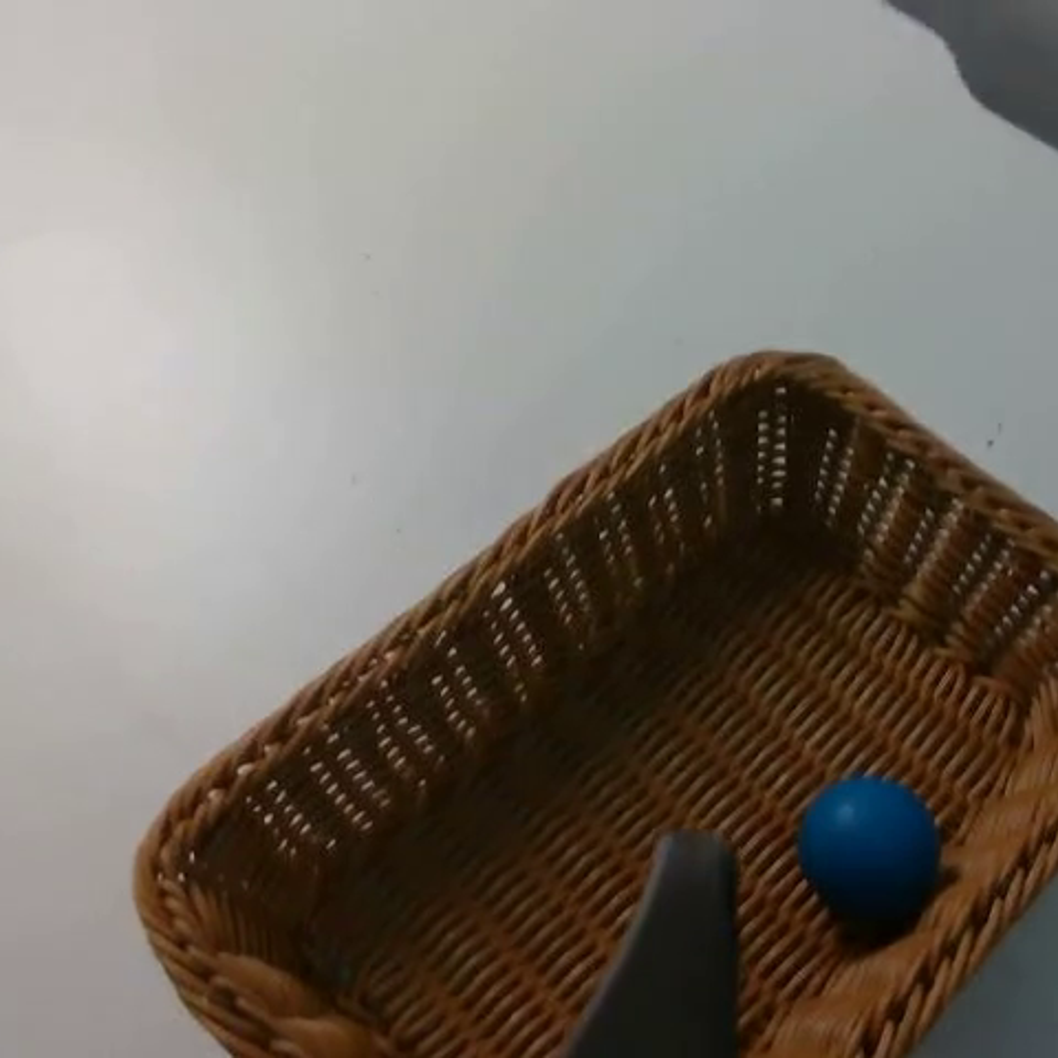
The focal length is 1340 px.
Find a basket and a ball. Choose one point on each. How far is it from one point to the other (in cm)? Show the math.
Basket: at (675, 730), depth ≈ 48.1 cm
Ball: at (871, 847), depth ≈ 41.6 cm
Offset across the image ≈ 6.6 cm
Depth offset = 48.1 − 41.6 = 6.5 cm
Straight-line distance = √(offset across the image² + depth offset²) = √(6.6² + 6.5²) = 9.3 cm
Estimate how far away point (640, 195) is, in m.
0.640
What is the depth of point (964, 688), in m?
0.492
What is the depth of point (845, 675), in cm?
49.5
